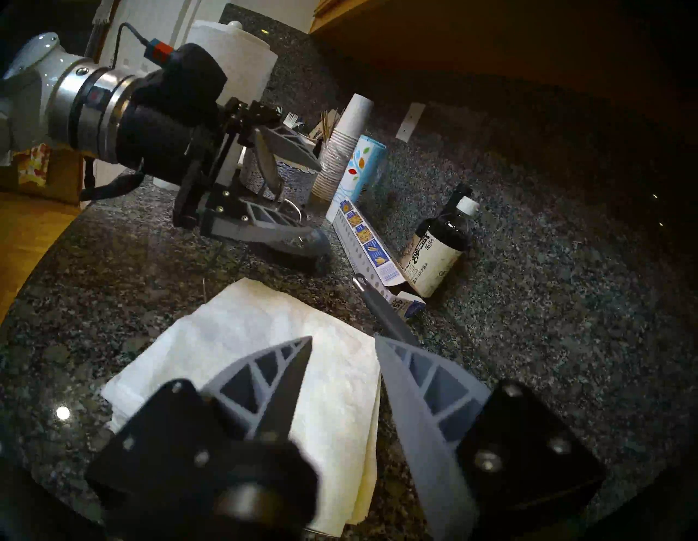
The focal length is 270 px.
Compute the depth of the point at x=464, y=188 in camera coordinates. (Unit: centimetres) Answer in a sentence.
Judging by eye, the point at x=464, y=188 is 45.8 cm from the camera.
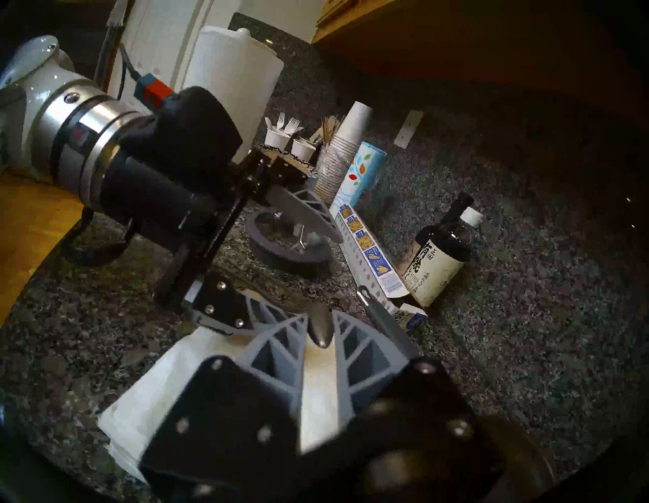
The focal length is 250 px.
Compute the depth of the point at x=157, y=212 in camera coordinates. (Unit: centimetres) Answer in a sentence.
Judging by eye, the point at x=157, y=212 is 13.7 cm from the camera.
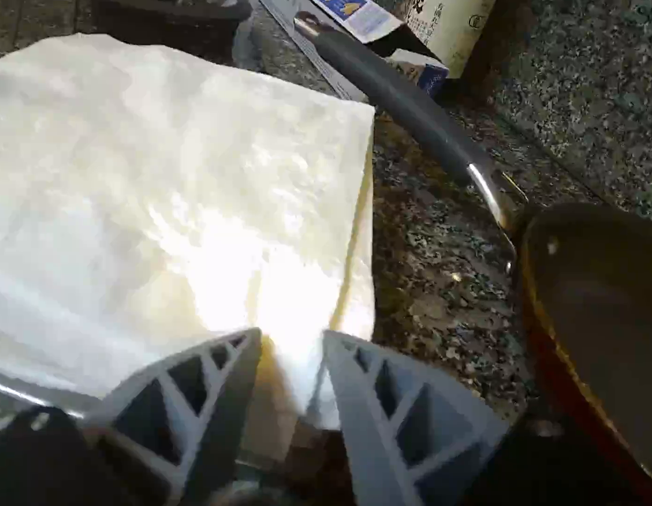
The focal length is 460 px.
Compute the depth of the point at x=527, y=381 in camera coordinates. (Unit: centimetres) Answer in a sentence.
Judging by eye, the point at x=527, y=381 is 19.5 cm from the camera.
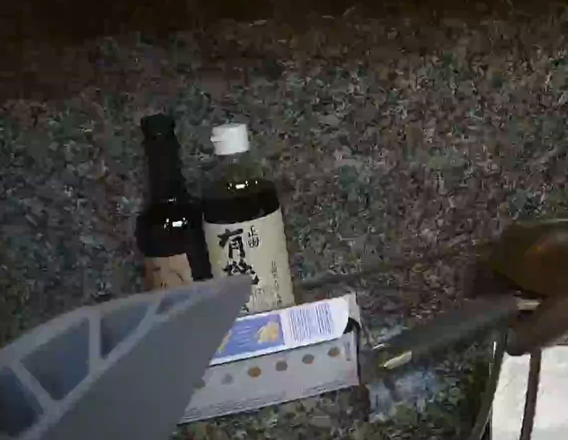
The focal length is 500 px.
Compute the depth of the point at x=463, y=23 in camera coordinates. (Unit: centimetres) Answer in a sentence.
Judging by eye, the point at x=463, y=23 is 51.0 cm from the camera.
